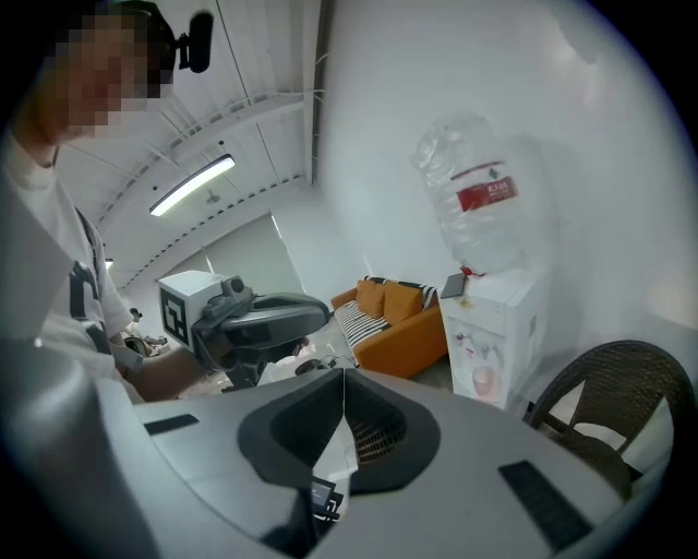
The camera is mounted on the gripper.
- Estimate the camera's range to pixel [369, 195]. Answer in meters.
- Estimated at 1.451 meters.
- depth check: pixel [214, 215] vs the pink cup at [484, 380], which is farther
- I think pixel [214, 215].
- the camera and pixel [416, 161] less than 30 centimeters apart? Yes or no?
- no
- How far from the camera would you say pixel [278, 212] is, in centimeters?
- Its depth is about 308.4 centimeters.
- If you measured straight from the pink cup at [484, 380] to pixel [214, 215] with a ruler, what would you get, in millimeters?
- About 4441 millimeters.
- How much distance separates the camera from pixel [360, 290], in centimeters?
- Around 228.6 centimeters.
